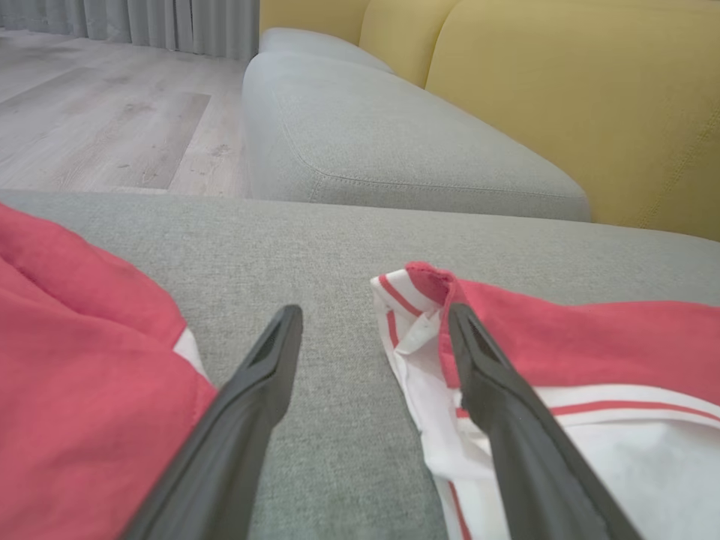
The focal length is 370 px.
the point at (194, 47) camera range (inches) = 116
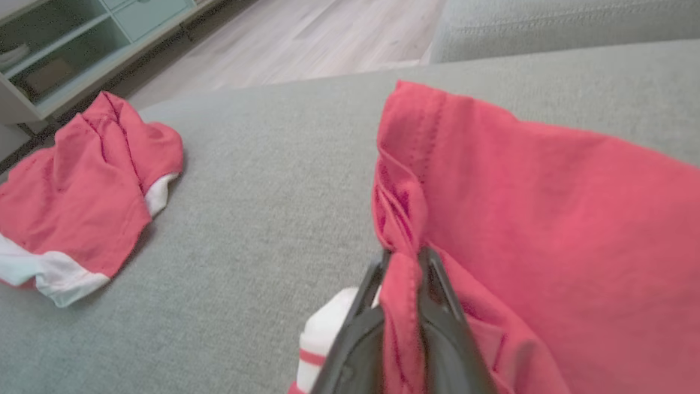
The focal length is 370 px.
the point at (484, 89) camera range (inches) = 10
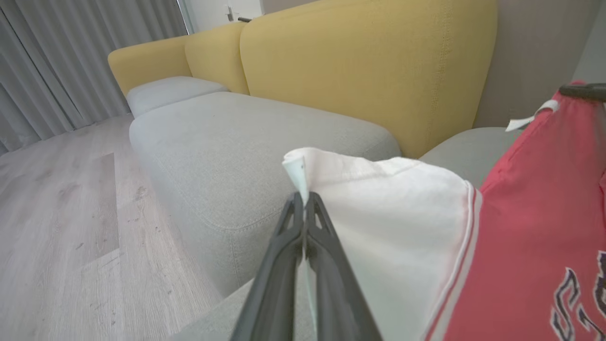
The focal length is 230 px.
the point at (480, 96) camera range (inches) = 27
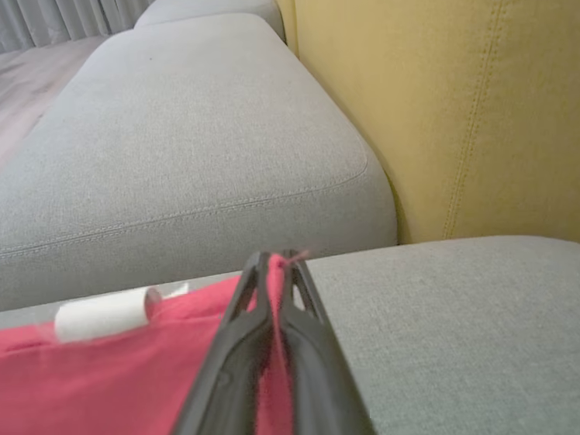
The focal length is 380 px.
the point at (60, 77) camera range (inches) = 86
